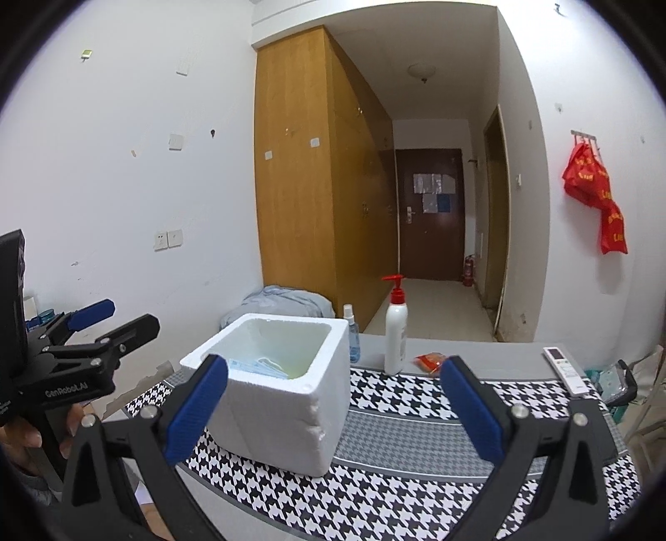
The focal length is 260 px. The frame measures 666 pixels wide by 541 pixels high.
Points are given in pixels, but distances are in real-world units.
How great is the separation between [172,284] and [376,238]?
1.94 metres

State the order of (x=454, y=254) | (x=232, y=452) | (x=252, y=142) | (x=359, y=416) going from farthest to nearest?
(x=454, y=254), (x=252, y=142), (x=359, y=416), (x=232, y=452)

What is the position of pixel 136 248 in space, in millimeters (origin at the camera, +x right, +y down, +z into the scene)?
(-919, -162, 921)

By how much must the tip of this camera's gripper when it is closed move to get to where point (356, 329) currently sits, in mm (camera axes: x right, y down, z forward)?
(47, 62, 410)

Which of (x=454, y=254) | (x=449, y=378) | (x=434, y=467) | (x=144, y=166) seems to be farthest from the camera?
(x=454, y=254)

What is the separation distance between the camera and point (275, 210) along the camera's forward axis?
1.67m

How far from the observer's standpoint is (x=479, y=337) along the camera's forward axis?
197.9 cm

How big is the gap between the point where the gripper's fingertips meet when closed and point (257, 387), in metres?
0.14

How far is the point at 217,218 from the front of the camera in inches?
54.89

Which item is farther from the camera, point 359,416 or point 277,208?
point 277,208

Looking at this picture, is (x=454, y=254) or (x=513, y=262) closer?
(x=513, y=262)

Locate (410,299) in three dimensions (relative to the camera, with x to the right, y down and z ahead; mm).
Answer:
(944, 198, 3053)

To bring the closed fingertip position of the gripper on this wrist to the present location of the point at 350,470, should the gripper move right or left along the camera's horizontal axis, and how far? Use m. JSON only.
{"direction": "right", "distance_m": 0.022}

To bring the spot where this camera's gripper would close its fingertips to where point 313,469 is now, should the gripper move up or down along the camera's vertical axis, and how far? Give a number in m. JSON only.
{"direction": "down", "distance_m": 0.191}

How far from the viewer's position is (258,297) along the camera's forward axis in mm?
1694

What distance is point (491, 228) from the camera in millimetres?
2329

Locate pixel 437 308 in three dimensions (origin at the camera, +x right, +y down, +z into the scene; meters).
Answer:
(1.178, 0.286, 2.719)

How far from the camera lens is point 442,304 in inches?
110.05

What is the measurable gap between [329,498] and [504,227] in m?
2.82

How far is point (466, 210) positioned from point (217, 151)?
3383 millimetres

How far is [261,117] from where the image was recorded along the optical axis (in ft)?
4.95

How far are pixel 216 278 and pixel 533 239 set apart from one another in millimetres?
1958

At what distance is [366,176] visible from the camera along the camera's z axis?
2119 millimetres

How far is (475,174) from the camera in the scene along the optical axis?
3.01m

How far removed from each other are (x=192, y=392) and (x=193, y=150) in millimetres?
1512

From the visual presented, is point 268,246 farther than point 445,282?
No

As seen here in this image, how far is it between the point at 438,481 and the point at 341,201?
5.284 ft
